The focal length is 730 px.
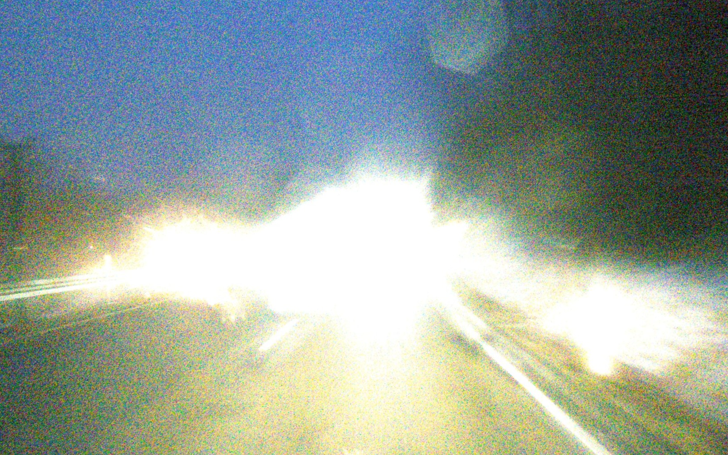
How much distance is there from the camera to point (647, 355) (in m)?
8.98

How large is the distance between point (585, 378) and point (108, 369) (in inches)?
218

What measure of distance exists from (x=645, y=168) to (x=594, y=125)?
16.4ft

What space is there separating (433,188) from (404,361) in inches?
2092

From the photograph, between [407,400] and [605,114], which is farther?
[605,114]

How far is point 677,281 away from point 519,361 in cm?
364

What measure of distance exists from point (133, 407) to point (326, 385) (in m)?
2.03

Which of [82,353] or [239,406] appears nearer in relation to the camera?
[239,406]

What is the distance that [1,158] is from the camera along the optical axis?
19560mm

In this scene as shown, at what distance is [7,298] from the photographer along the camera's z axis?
1249cm

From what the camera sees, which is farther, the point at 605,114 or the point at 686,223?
the point at 605,114

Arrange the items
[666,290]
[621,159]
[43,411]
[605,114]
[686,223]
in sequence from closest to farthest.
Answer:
[43,411]
[666,290]
[686,223]
[621,159]
[605,114]

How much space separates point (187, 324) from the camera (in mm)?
13445

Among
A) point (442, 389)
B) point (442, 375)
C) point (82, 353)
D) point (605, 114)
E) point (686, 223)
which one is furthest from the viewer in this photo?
point (605, 114)

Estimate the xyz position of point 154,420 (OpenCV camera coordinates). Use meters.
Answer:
(-1.79, 1.57, 6.28)

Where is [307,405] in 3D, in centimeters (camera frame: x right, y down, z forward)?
(-54, 161, 689)

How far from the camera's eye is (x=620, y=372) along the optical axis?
858 cm

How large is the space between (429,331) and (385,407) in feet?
20.1

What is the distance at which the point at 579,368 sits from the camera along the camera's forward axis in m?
8.92

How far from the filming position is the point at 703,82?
13.6 metres

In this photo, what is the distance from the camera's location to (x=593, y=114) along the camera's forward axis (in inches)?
872

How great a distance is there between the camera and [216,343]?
10.9m

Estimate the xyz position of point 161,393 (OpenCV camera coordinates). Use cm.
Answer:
(-199, 157, 724)
